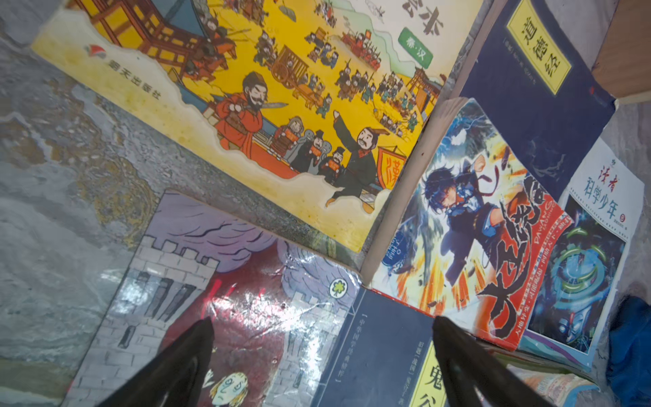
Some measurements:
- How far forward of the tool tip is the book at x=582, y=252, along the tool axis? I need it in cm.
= 16.8
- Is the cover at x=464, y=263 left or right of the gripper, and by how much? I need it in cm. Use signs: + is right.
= 12.2
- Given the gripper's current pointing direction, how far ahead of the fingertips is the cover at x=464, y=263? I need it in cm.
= 8.9
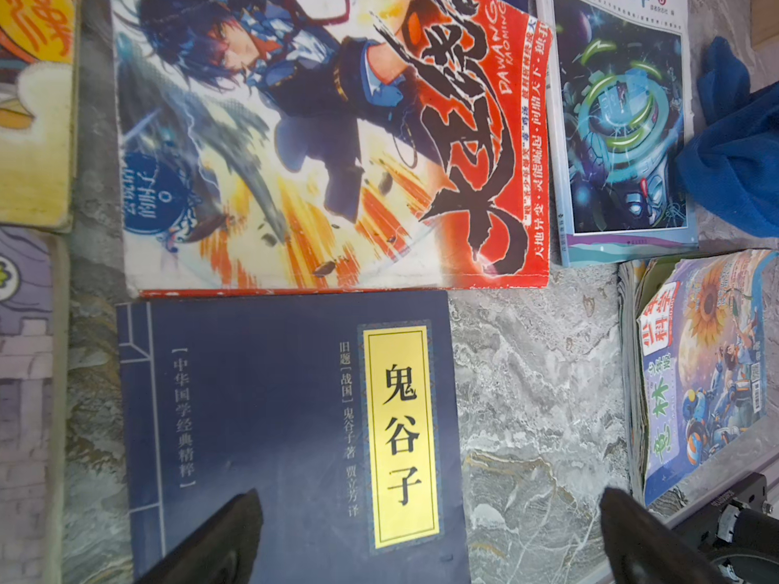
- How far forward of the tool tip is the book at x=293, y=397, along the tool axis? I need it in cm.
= 5.5
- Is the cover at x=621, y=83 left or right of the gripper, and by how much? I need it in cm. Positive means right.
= 14.9
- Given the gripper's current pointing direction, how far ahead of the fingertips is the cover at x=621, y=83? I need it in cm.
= 25.8
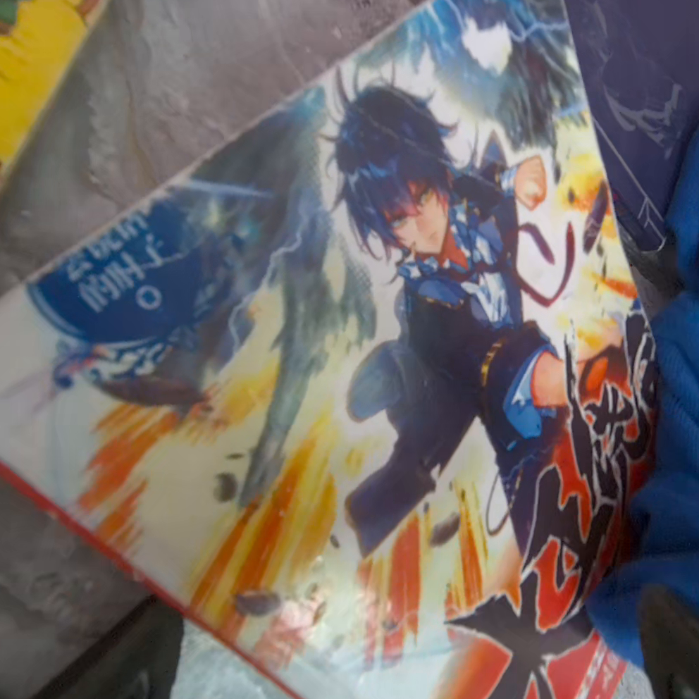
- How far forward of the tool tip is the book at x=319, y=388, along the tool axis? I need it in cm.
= 2.3
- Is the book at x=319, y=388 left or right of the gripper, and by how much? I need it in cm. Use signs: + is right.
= -1.9
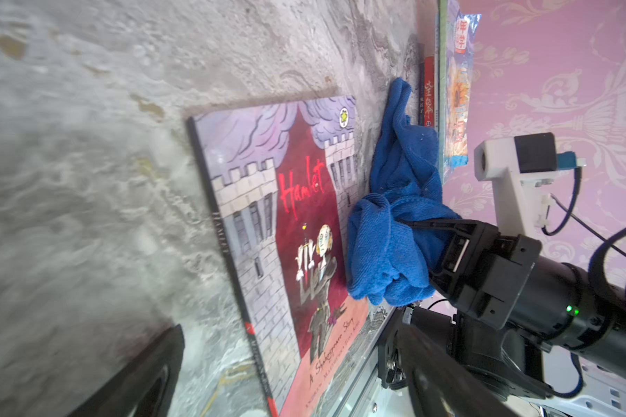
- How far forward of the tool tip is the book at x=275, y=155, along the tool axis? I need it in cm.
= 7.1
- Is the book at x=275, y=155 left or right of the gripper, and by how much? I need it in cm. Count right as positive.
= -0.9
